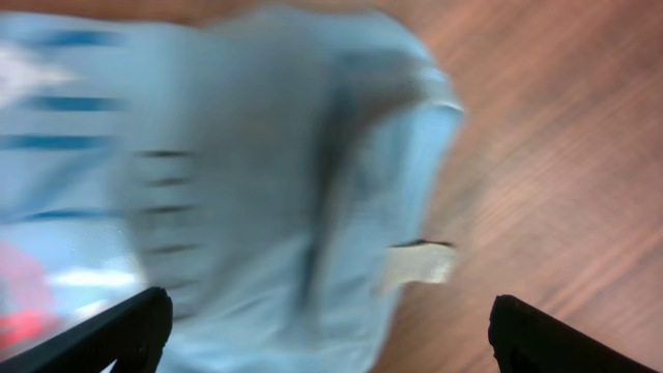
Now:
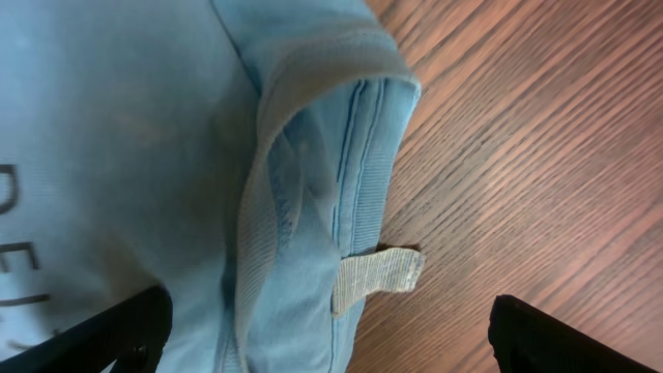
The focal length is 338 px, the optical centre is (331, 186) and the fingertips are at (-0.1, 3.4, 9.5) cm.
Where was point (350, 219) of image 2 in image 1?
[398, 215]
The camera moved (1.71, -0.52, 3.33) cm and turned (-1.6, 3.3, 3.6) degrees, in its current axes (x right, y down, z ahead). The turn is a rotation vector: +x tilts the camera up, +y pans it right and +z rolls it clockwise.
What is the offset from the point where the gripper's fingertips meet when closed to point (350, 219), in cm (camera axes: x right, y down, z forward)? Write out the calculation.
In image 1: (398, 215)
Lens distortion: small
Without the rotation = (398, 215) rotated by (1.6, -3.3, -3.6) degrees = (379, 202)
Parallax in x = 379 - 350 = 29 px
Pixels from centre = 379 - 331 = 48 px
Depth = (focal length × move right - pixels from centre × move ahead) / parallax = (338 × 1.71 - 48 × 3.33) / 29 = (577.98 - 159.84) / 29 = 418.14 / 29 = 14.4 cm
Right of the camera = (x - centre x) × depth / focal length = (350 - 331) × 14.4 / 338 = 0.8 cm
Down from the camera = (y - centre y) × depth / focal length = (219 - 186) × 14.4 / 338 = 1.4 cm
From the fingertips = (right, down, depth) - fingertips = (0.8, 1.4, 14.4) - (-0.1, 3.4, 9.5) = (0.9, -2.0, 4.9) cm
Would the fingertips close on that exact spot? no
